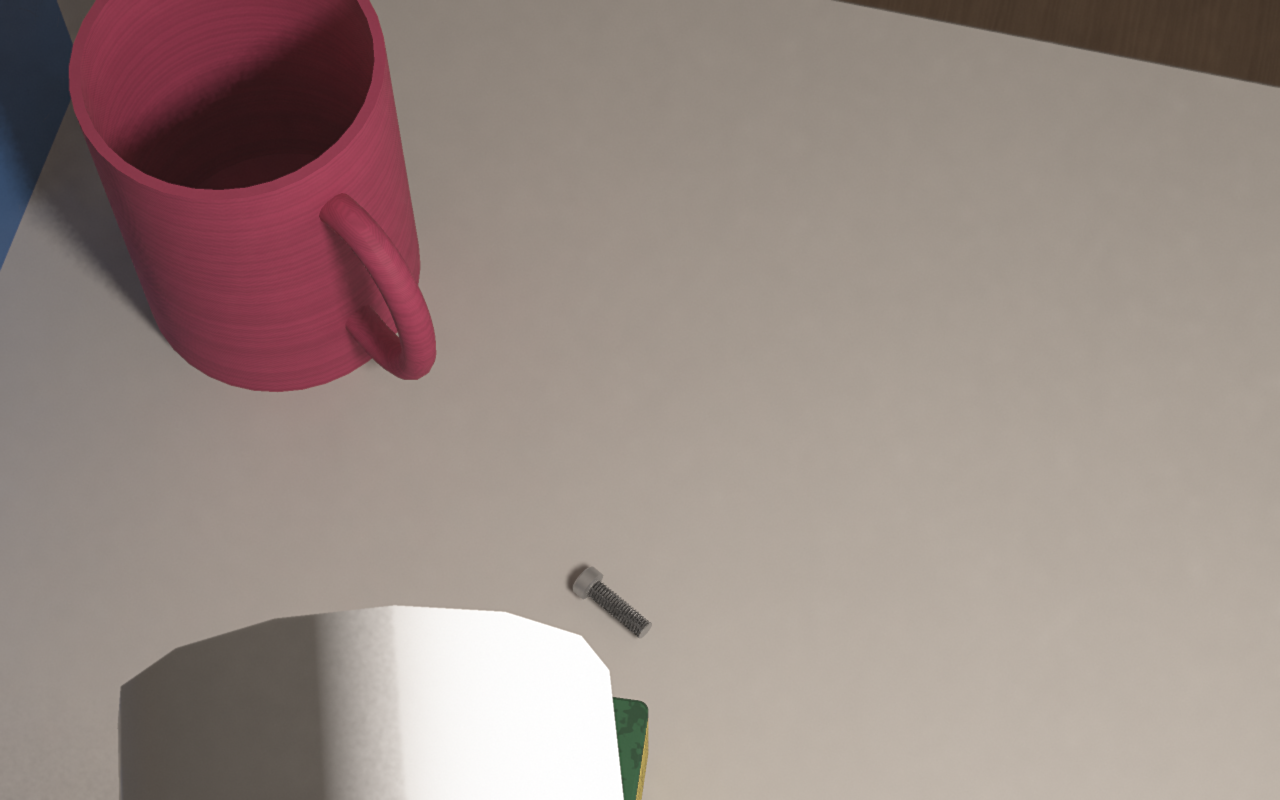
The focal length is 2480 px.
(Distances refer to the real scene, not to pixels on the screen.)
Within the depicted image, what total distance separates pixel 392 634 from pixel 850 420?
44.4cm

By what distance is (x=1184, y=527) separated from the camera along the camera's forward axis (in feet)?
2.396

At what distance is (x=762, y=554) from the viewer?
72.7 centimetres

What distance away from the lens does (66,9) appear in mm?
810

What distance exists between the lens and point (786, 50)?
0.803 meters

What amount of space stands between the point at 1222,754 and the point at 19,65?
40.7cm

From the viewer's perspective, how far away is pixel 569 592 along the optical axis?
722 mm

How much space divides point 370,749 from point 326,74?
454 mm

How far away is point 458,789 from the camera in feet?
1.006

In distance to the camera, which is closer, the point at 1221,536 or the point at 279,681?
the point at 279,681

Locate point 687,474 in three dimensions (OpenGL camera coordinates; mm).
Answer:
(14, -22, -738)

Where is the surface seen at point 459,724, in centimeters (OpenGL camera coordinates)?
(-2.3, -4.1, -31.1)

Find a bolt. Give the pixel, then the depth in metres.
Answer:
[610, 601], 0.713 metres

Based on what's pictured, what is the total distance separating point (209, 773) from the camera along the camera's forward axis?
31.0cm

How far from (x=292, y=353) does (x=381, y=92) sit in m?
0.100

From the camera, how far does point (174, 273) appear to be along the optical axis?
2.272ft

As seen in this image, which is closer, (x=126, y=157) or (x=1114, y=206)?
(x=126, y=157)

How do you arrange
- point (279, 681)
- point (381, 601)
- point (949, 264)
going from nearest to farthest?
1. point (279, 681)
2. point (381, 601)
3. point (949, 264)
